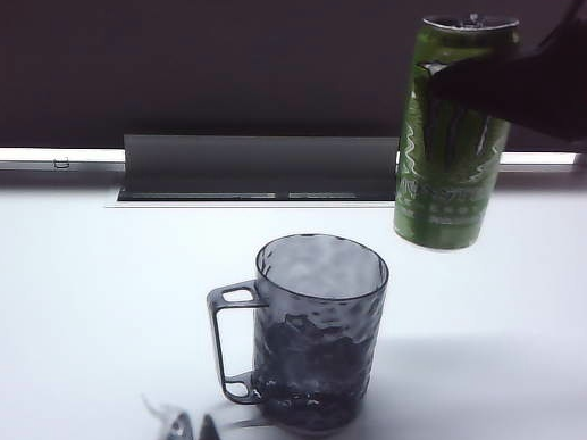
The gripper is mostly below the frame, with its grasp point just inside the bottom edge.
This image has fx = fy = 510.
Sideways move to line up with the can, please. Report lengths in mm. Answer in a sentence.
The lateral shift required before the jaws line up with the can is 134 mm right.
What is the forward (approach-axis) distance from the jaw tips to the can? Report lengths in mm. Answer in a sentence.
The gripper's remaining advance to be level with the can is 237 mm.
